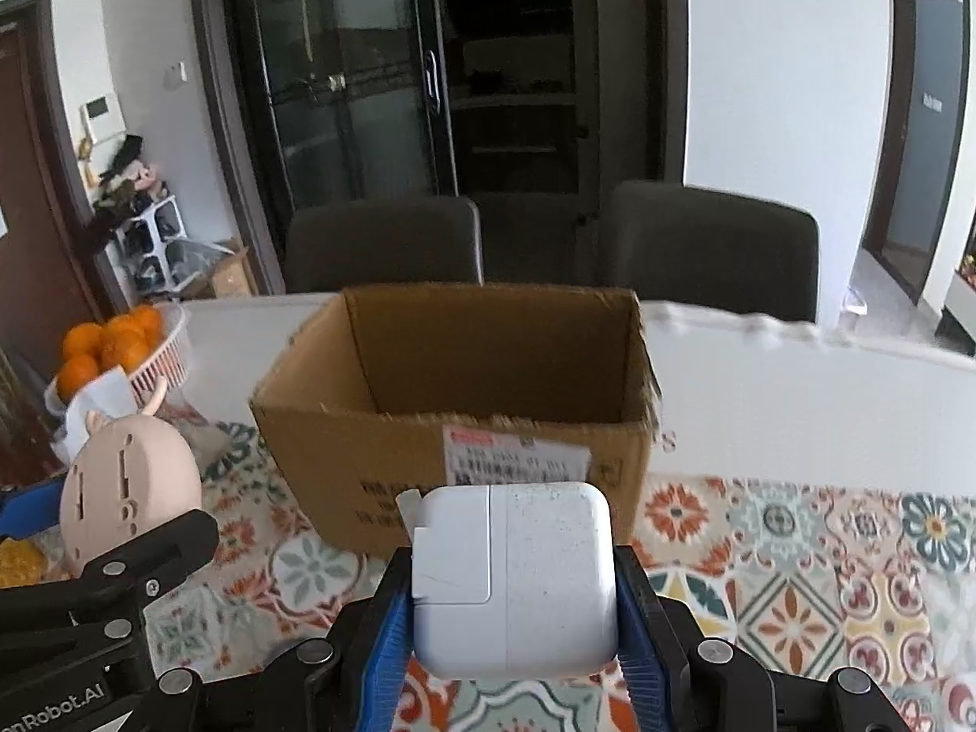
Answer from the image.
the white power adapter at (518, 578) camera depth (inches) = 3.9
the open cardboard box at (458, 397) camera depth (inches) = 16.7
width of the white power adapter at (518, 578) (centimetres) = 4.4
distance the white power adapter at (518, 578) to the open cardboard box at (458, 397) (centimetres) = 33.5
